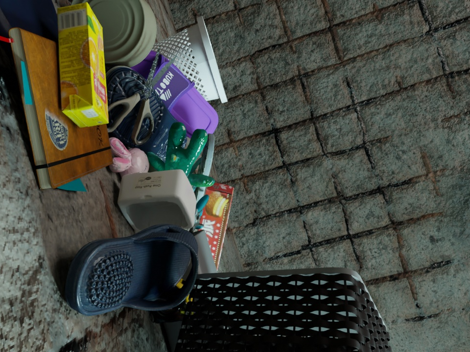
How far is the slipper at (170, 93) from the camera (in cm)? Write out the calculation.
Edge pixels: (147, 55), (213, 133)
Actual span parallel to the image plane: about 20.2 cm
Span in pixels = sqrt((213 - 147)^2 + (133 - 55)^2) = 102 px
Focal length: about 450 px
Depth = focal length * actual span / span in pixels = 450 * 20.2 / 102 = 89.1 cm
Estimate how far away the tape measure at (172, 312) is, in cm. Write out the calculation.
Edge pixels: (185, 282), (152, 318)
Actual span parallel to the image plane: about 7.6 cm
Span in pixels = sqrt((185 - 152)^2 + (318 - 282)^2) = 49 px
Depth = focal length * actual span / span in pixels = 450 * 7.6 / 49 = 69.8 cm
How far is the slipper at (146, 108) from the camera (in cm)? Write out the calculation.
Edge pixels: (111, 69), (163, 160)
Actual span parallel to the image plane: about 18.6 cm
Span in pixels = sqrt((163 - 111)^2 + (160 - 69)^2) = 105 px
Depth = focal length * actual span / span in pixels = 450 * 18.6 / 105 = 79.7 cm
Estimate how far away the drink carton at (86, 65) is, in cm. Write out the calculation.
Edge pixels: (78, 3), (86, 127)
Actual span parallel to the image plane: about 14.7 cm
Span in pixels = sqrt((86 - 78)^2 + (127 - 3)^2) = 124 px
Depth = focal length * actual span / span in pixels = 450 * 14.7 / 124 = 53.3 cm
